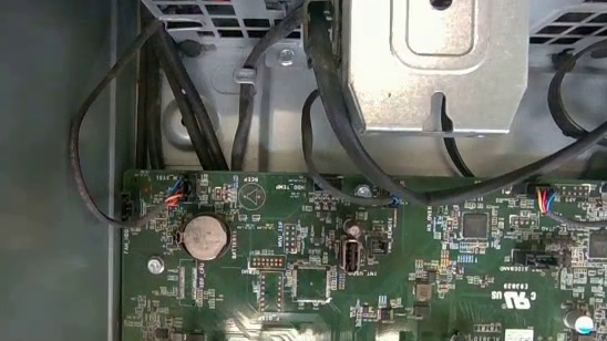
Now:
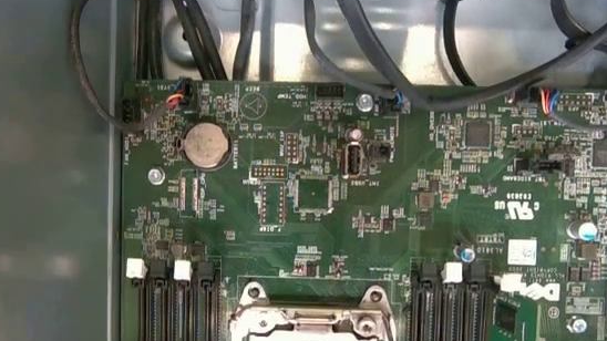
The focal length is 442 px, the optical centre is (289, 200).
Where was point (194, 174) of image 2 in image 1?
[193, 264]
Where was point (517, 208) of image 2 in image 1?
[514, 298]
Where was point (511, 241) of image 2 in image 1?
[507, 331]
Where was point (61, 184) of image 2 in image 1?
[61, 298]
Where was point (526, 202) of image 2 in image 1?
[523, 291]
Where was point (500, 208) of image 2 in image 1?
[497, 298]
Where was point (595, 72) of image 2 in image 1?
[592, 156]
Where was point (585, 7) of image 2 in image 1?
[582, 93]
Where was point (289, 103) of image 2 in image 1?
[287, 194]
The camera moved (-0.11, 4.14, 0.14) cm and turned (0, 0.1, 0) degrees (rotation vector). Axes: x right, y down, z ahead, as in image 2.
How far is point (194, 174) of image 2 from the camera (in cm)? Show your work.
In image 1: (193, 264)
Lens distortion: small
Without the rotation = (193, 264) rotated by (0, -0.1, 0) degrees = (192, 264)
Disparity in y = 264 - 174 = 90 px
Pixels from centre = 264 - 200 = 64 px
Depth = (focal length * move down - pixels from centre * move ahead) / disparity = (442 * 4.14 - 64 * 0.14) / 90 = (1829.88 - 8.96) / 90 = 1820.92 / 90 = 20.2 cm
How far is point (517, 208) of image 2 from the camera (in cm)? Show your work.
In image 1: (514, 298)
Lens distortion: small
Without the rotation = (514, 298) rotated by (0, -0.1, 0) degrees = (513, 298)
Disparity in y = 298 - 208 = 90 px
Pixels from centre = 298 - 200 = 98 px
Depth = (focal length * move down - pixels from centre * move ahead) / disparity = (442 * 4.14 - 98 * 0.14) / 90 = (1829.88 - 13.72) / 90 = 1816.16 / 90 = 20.2 cm
